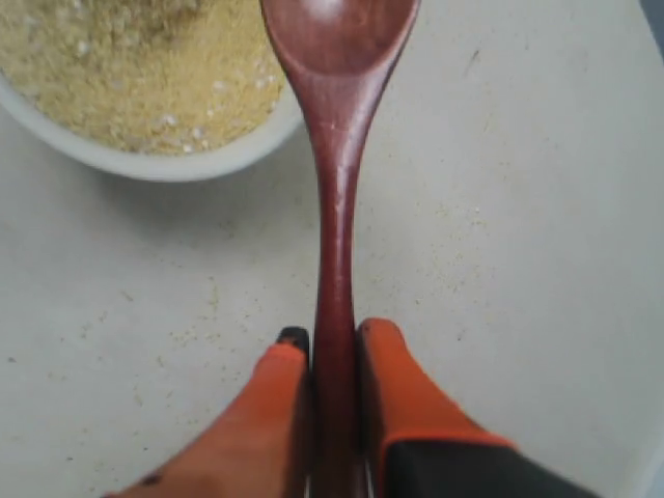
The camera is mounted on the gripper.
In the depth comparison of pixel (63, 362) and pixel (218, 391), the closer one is pixel (63, 362).
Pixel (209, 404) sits 9.6 inches from the camera.
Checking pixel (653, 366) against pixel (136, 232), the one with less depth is pixel (136, 232).
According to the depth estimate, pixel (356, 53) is 4.4 inches from the camera.
